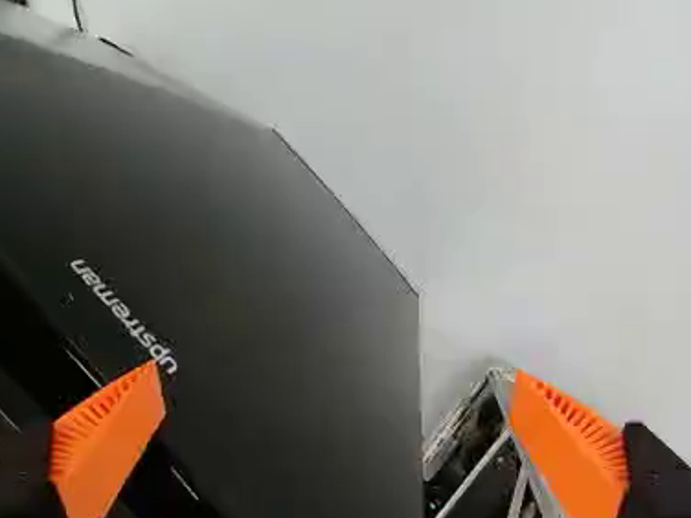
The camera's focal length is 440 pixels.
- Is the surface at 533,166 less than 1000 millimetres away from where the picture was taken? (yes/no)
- Yes
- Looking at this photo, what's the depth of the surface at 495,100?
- 852 millimetres
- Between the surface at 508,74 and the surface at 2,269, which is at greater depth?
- The surface at 508,74
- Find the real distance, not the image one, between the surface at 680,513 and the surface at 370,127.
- 852 millimetres
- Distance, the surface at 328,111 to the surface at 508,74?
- 347 millimetres
